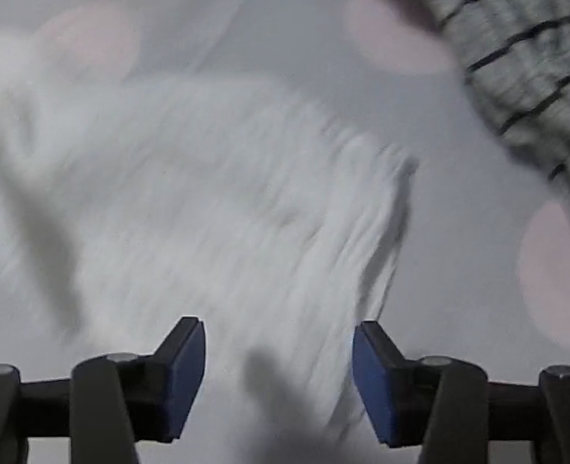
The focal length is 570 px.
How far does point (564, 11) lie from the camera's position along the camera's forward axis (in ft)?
0.59

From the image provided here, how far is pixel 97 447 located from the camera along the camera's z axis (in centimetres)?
6.9

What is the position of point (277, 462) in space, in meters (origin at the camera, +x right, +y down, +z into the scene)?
(-0.003, 0.086, 0.203)

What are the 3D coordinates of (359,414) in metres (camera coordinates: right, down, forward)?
(0.028, 0.069, 0.208)

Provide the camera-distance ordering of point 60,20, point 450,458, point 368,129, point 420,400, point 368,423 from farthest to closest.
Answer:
1. point 60,20
2. point 368,129
3. point 368,423
4. point 420,400
5. point 450,458

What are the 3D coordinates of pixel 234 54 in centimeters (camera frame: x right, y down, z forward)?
(-2.5, -8.6, 27.0)

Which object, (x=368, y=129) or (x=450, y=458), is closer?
(x=450, y=458)

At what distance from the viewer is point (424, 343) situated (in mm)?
217

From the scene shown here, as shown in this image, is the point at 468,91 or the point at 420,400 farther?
the point at 468,91

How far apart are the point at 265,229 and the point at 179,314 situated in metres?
0.05

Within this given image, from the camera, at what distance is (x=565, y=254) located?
0.743 ft

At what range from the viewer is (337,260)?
21.6 cm

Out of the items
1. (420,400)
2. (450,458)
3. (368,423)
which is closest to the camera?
(450,458)

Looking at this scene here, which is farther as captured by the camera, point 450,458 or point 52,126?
point 52,126

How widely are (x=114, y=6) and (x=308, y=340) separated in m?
0.20

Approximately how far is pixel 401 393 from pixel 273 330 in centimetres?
12.7

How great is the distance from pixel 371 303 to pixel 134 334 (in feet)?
0.31

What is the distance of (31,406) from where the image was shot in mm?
87

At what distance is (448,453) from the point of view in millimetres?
68

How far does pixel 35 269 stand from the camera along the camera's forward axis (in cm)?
23.4

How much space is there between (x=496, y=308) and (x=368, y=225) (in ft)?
0.21

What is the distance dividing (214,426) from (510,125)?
0.553 ft

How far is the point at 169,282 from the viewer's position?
0.23 meters
